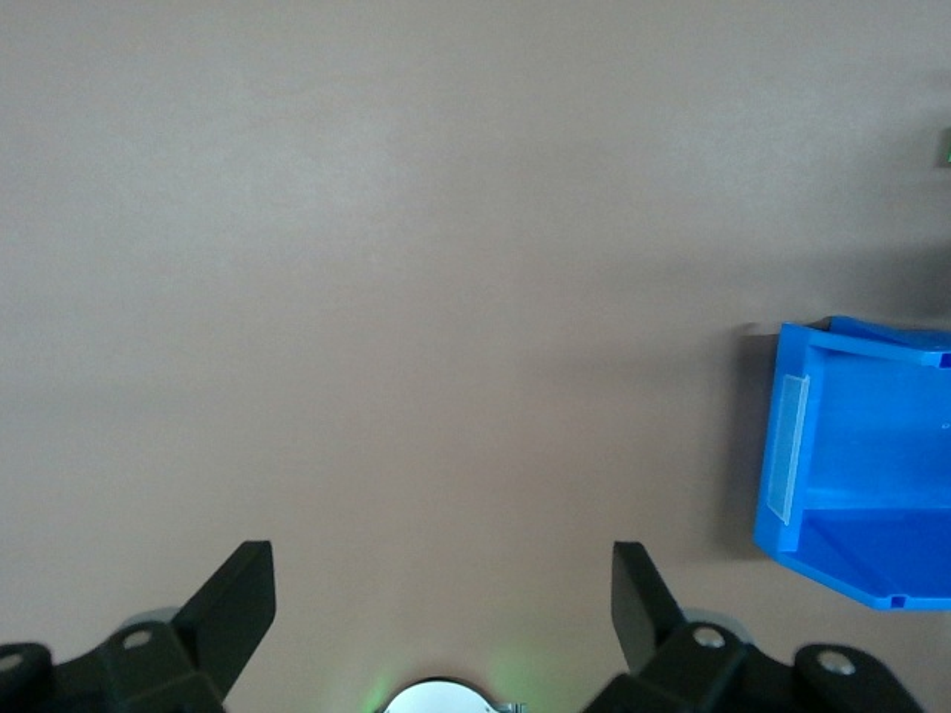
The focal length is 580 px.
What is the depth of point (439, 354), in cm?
60.4
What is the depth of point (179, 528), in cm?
66.2
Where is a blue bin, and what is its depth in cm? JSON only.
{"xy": [853, 513], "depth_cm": 64.2}
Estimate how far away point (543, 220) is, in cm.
56.8
